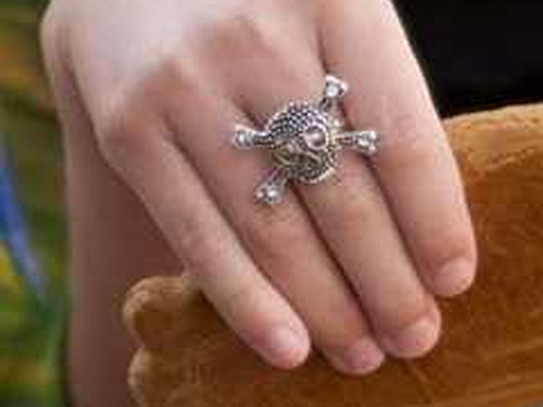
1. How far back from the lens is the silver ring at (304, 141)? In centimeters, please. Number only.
62.6
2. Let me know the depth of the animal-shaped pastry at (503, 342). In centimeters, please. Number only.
66.3
